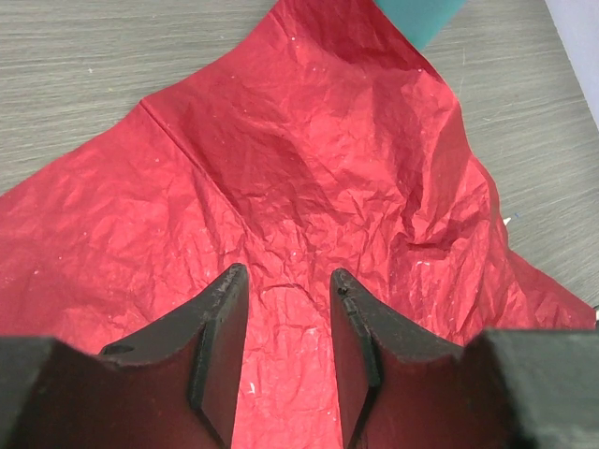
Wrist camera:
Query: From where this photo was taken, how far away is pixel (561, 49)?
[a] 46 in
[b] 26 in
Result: b
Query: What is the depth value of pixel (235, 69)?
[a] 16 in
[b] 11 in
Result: a
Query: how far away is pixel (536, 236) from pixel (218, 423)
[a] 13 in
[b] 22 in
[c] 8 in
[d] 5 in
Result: b
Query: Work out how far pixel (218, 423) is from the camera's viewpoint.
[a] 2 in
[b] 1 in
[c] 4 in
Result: c
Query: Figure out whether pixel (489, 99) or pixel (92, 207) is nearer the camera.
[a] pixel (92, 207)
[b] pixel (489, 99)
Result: a
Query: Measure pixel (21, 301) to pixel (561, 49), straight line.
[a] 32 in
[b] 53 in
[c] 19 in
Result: a
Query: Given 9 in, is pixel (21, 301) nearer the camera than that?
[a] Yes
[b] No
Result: b
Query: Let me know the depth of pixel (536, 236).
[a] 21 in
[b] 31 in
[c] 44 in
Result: a
